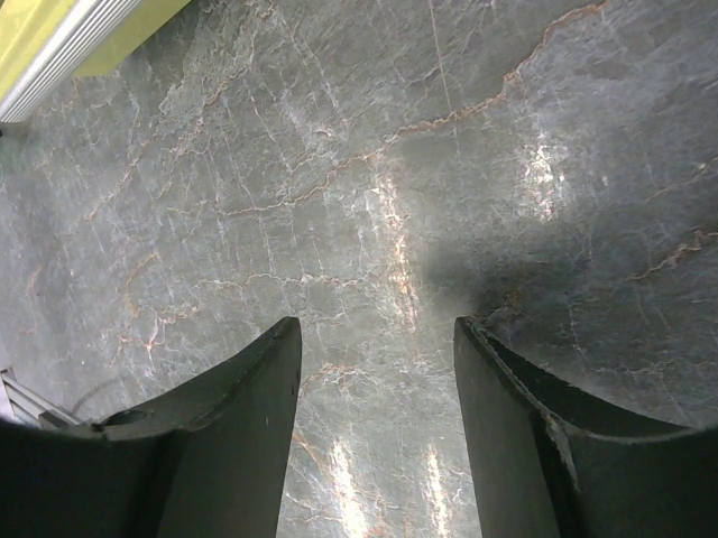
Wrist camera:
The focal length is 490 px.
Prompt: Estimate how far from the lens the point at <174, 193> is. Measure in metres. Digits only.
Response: 0.254

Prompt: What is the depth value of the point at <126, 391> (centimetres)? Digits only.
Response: 38.9

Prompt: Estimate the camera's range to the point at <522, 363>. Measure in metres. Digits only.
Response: 0.100

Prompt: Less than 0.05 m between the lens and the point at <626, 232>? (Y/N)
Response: N

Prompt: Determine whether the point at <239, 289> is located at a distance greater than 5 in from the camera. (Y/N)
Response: Y

